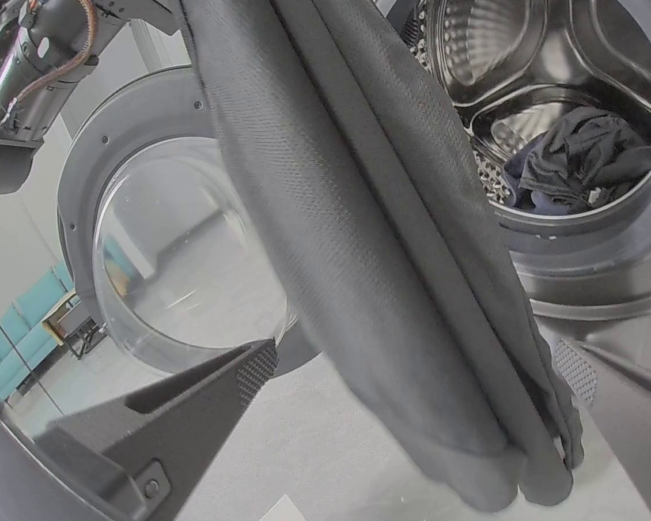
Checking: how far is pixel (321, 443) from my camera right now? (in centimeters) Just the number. 63.6
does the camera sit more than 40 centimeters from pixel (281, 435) yes
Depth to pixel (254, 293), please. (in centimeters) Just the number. 43.1
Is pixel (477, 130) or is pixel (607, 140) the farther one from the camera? pixel (477, 130)
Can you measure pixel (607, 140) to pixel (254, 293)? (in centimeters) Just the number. 49.1
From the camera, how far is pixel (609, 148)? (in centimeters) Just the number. 21.6
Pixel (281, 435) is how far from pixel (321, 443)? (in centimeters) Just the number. 12.6
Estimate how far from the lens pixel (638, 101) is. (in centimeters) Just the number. 23.1
